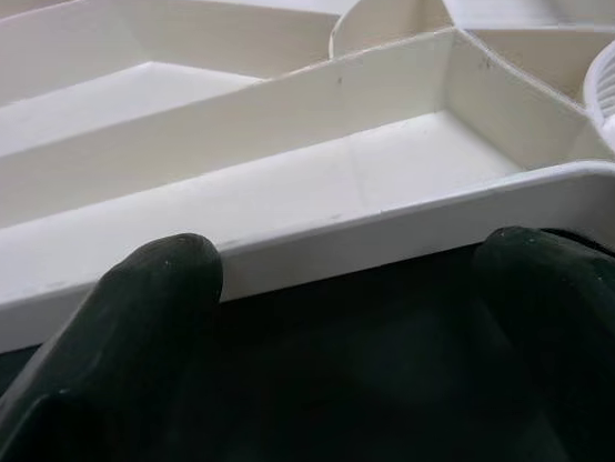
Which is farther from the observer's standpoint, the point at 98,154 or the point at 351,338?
the point at 98,154

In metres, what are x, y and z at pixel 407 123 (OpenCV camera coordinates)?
(0.034, -0.036, 0.151)

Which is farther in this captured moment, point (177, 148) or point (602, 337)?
point (177, 148)

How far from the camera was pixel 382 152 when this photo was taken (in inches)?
5.71

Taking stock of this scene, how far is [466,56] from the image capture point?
135 millimetres

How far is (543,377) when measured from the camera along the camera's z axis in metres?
0.074

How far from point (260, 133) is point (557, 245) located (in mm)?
96

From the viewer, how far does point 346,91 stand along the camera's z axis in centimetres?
13.9

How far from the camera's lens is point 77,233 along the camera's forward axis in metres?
0.150

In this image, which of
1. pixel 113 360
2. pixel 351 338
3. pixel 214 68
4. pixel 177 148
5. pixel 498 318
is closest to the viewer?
pixel 113 360

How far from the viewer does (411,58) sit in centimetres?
13.6

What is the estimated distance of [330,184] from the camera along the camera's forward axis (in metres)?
0.139

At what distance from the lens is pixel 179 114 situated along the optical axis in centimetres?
13.8

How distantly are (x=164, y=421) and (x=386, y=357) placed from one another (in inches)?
2.38

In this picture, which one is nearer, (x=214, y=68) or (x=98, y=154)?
(x=98, y=154)

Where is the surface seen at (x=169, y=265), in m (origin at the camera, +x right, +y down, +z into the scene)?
(-0.024, 0.006, 0.078)

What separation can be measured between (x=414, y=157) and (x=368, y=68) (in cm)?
3.1

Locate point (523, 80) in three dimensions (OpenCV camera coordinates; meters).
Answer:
(0.059, -0.041, 0.121)

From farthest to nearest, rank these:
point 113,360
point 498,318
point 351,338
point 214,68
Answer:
point 214,68 > point 351,338 > point 498,318 > point 113,360

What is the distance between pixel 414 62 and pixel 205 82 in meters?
0.086

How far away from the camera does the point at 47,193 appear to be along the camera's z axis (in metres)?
0.154

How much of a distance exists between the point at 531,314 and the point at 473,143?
0.256 feet
